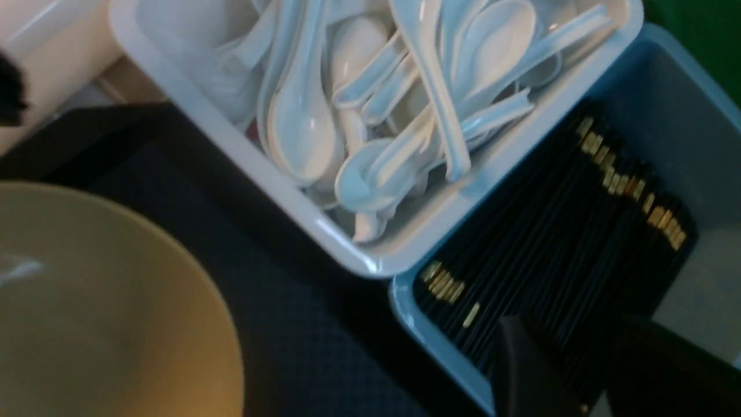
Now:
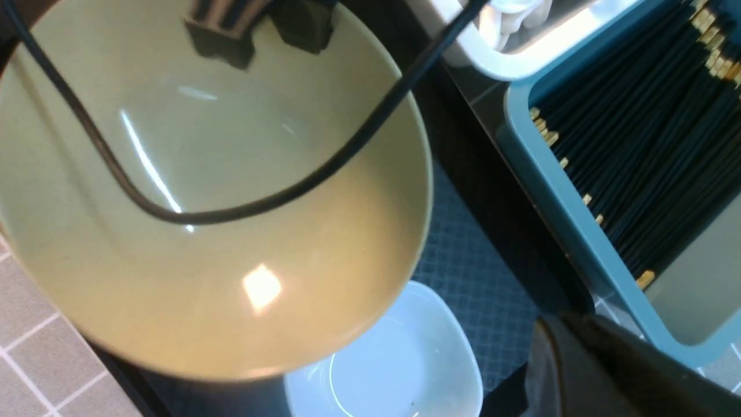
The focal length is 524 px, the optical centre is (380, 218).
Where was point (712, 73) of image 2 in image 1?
[610, 191]
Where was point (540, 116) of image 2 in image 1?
[443, 267]
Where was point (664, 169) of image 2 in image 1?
[579, 297]
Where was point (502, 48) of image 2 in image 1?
[382, 235]
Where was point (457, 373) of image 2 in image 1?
out of view
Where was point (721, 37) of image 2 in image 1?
[613, 155]
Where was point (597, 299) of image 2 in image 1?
out of view
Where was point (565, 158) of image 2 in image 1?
[476, 304]
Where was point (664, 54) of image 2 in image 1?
[559, 182]
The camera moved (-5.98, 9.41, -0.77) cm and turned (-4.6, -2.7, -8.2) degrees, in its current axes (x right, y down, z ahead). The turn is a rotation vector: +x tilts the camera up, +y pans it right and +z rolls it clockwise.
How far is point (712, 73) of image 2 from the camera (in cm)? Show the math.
Same point in image 1: (610, 191)
Lens distortion: small
Corrected for the turn = (610, 191) rotated by (4.6, 2.7, 8.2) degrees = (646, 184)
Parallax in y = 184 − 73 = 111 px
Pixels from centre = 184 − 218 = -34 px
Depth = (focal length × move down − pixels from centre × move ahead) / parallax = (524 × 9.41 − (-34) × (-0.77)) / 111 = (4930.84 − 26.18) / 111 = 4904.66 / 111 = 44.2 cm
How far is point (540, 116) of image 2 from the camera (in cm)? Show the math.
Same point in image 1: (443, 267)
Lens distortion: small
Corrected for the turn = (443, 267) rotated by (4.6, 2.7, 8.2) degrees = (463, 235)
Parallax in y = 235 − 116 = 119 px
Pixels from centre = 235 − 218 = 17 px
Depth = (focal length × move down − pixels from centre × move ahead) / parallax = (524 × 9.41 − 17 × (-0.77)) / 119 = (4930.84 − (-13.09)) / 119 = 4943.93 / 119 = 41.5 cm
